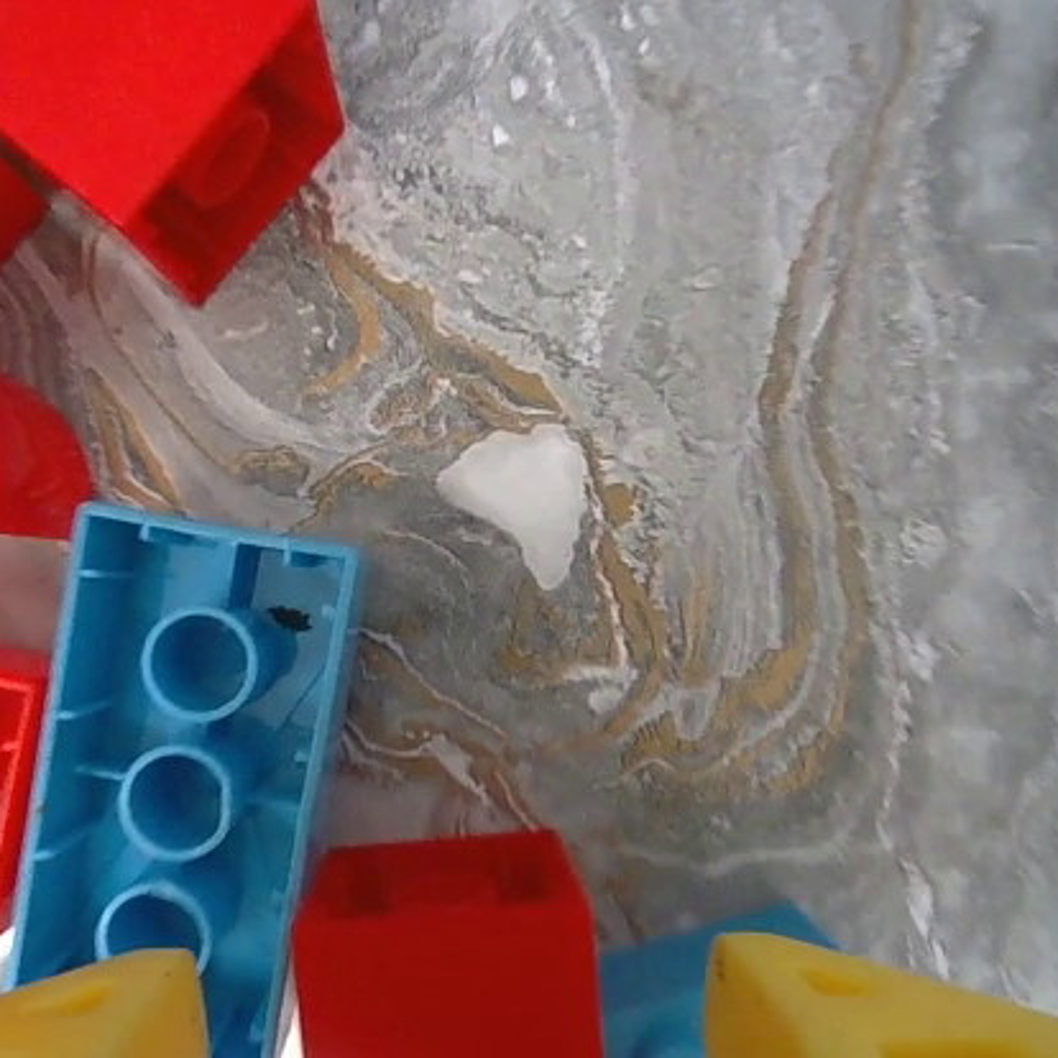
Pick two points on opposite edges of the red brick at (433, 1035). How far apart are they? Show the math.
Real size ~ 3.1 cm
Opposite edges: (305, 1045), (598, 1024)
Size in the image = sqrt((598 - 305)**2 + (1045 - 1024)**2) = 294 px
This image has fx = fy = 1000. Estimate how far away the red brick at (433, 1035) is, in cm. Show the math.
Distance from the camera = focal length * real size / size in the image = 1000 * 3.1 / 294 = 10.5 cm
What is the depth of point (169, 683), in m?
0.11
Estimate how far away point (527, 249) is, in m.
0.13
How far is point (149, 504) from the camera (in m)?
0.13
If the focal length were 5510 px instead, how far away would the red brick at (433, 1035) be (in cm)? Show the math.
Distance from the camera = focal length * real size / size in the image = 5510 * 3.1 / 294 = 58.1 cm
